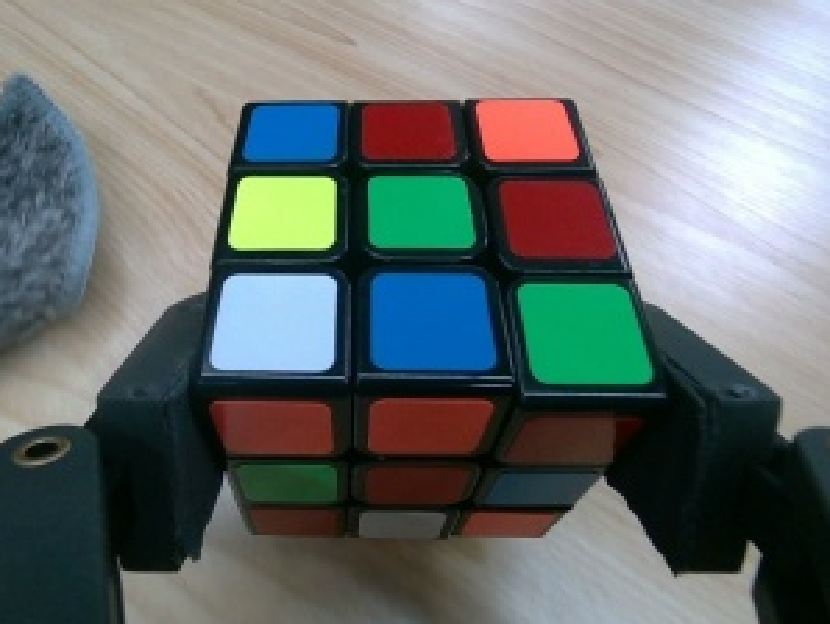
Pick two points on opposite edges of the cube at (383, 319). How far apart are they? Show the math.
Actual span ≈ 5.3 cm
Edges: (206, 322), (640, 316)
Apparent span = √((640 − 206)² + (322 − 316)²) = 434 px
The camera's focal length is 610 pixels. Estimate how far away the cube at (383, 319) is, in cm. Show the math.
Depth = focal length × actual span / apparent span = 610 × 5.3 / 434 = 7.4 cm
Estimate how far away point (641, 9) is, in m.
0.258
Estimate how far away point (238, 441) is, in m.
0.077
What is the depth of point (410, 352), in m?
0.071
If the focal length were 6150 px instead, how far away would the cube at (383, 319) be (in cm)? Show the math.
Depth = focal length × actual span / apparent span = 6150 × 5.3 / 434 = 75.1 cm
